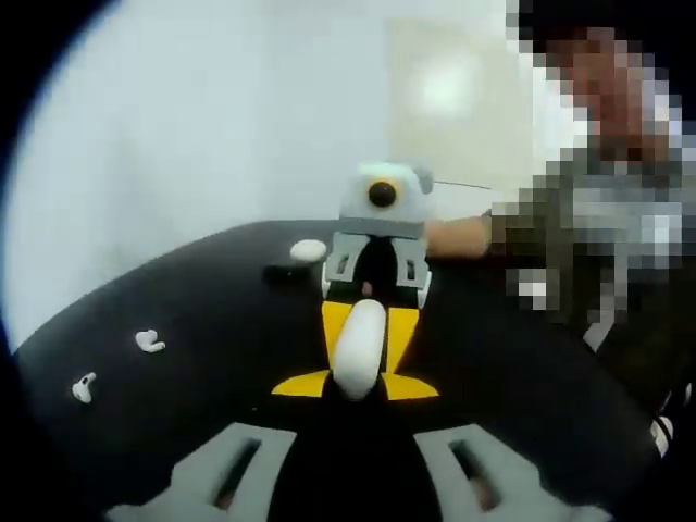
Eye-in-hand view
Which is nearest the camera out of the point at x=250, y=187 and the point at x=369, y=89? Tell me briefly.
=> The point at x=369, y=89, I think.
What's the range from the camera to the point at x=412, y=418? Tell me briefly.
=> 65 millimeters, roughly.
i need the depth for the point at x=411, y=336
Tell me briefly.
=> I'd say 135 millimeters.
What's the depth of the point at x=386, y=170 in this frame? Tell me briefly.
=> Roughly 175 millimeters from the viewpoint.
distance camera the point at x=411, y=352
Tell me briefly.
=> The depth is 149 millimeters.
